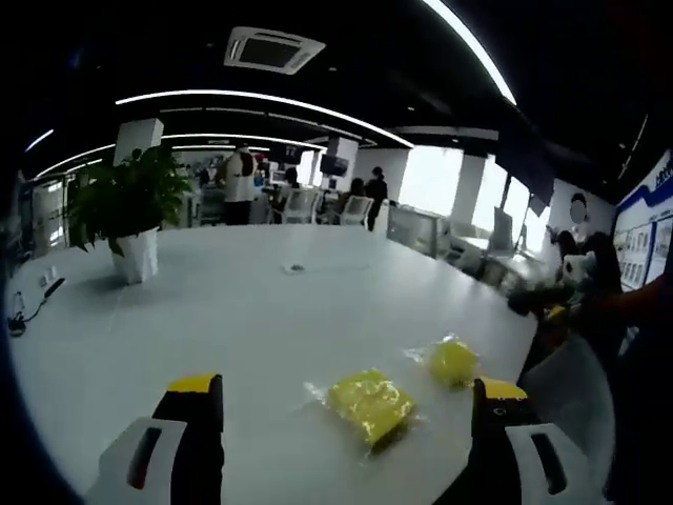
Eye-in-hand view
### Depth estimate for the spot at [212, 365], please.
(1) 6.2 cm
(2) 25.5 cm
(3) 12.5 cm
2

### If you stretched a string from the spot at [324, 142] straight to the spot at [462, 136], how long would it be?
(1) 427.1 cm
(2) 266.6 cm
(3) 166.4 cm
1

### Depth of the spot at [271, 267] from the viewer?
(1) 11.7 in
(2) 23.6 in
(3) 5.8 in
2

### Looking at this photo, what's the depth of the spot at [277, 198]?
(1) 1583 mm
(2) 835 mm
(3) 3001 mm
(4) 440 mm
3

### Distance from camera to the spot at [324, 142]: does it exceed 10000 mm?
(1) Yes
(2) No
2

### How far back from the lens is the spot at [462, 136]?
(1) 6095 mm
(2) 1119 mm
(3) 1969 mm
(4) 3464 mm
4

